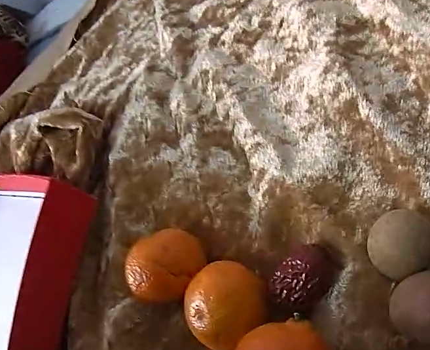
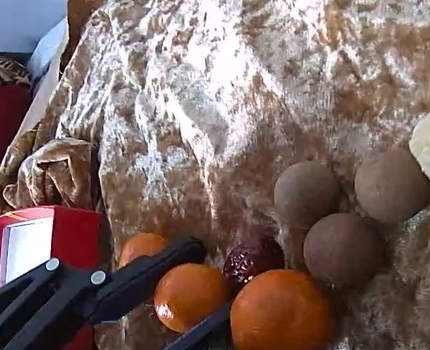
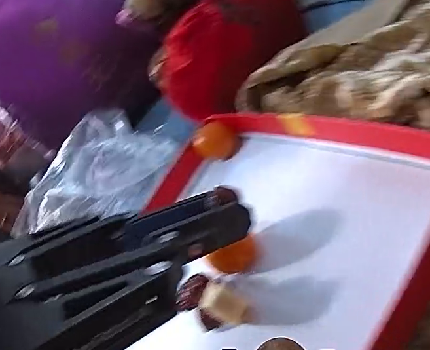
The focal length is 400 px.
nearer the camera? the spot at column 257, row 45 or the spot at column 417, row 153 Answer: The spot at column 417, row 153
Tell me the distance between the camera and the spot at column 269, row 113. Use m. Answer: 0.308 m
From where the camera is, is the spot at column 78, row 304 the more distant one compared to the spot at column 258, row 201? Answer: No
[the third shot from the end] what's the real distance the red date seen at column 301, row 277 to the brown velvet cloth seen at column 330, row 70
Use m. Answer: 0.086 m
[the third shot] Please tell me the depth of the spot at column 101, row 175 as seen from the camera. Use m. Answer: 0.481 m
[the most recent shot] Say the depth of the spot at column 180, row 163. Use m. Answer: 0.375 m
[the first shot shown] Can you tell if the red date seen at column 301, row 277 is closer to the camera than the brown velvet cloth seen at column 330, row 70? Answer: Yes
